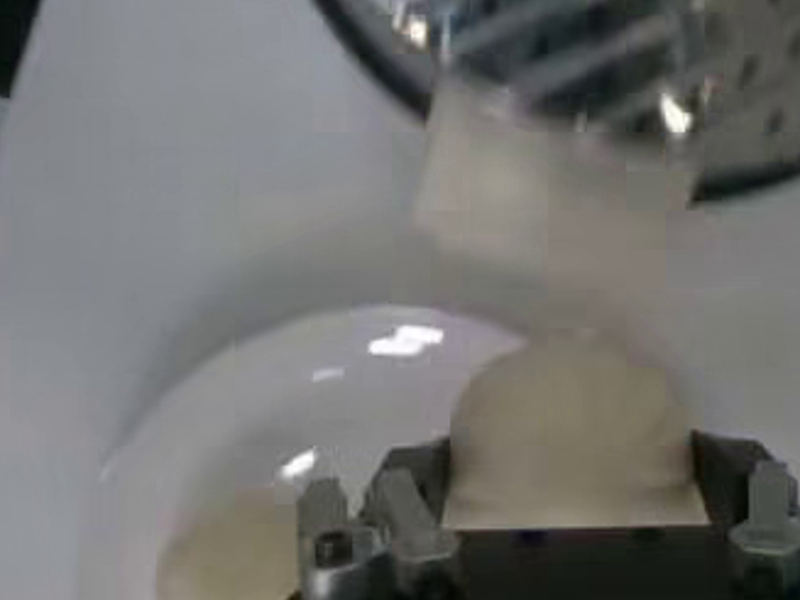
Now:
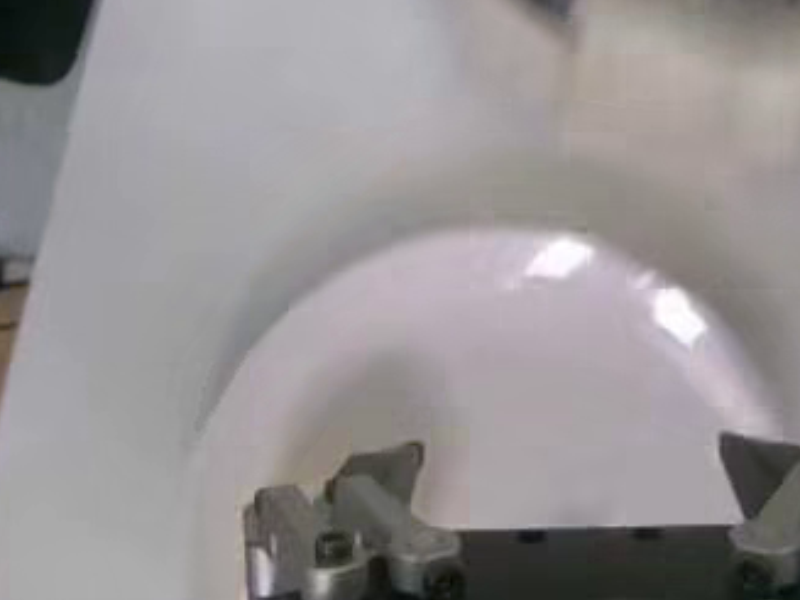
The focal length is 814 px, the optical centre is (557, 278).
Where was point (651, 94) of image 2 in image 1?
[513, 216]
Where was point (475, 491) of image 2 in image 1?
hidden
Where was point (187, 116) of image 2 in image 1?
[105, 171]
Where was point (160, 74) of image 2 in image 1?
[82, 128]
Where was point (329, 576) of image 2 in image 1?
on the gripper
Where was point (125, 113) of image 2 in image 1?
[44, 165]
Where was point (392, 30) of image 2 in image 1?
[320, 97]
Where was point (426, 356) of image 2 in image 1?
[326, 428]
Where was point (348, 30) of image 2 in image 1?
[275, 95]
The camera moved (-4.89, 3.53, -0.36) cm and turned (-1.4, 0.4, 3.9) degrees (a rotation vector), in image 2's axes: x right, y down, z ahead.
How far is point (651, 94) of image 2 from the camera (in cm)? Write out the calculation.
In image 1: (513, 216)
Lens distortion: small
Without the rotation = (513, 216) rotated by (1.4, -0.4, -3.9) degrees = (502, 199)
Shift in x = 502 - 651 = -149 px
Pixels from centre = 502 - 557 = -55 px
Depth = (focal length × move right - pixels from centre × move ahead) / shift = (814 × (-4.89) - (-55) × (-0.36)) / (-149) = (-3980.46 - 19.8) / (-149) = -4000.26 / (-149) = 26.8 cm
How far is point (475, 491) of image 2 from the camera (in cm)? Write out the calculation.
In image 1: hidden, so can't triangulate
Estimated depth ≈ 42.7 cm
